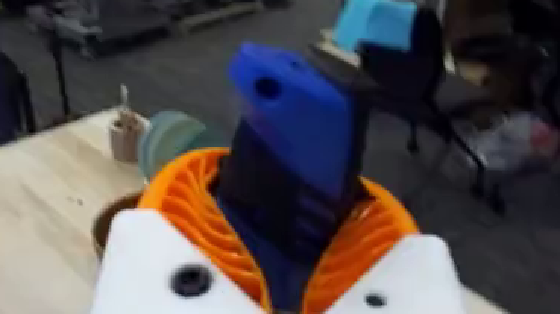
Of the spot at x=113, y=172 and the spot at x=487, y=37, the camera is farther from the spot at x=487, y=37.
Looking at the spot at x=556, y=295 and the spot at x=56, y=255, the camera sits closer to the spot at x=56, y=255.
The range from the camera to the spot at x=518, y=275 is 2.09 m.
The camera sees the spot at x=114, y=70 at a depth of 3.72 m.
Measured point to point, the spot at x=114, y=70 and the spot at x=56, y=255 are 3.19 m apart.
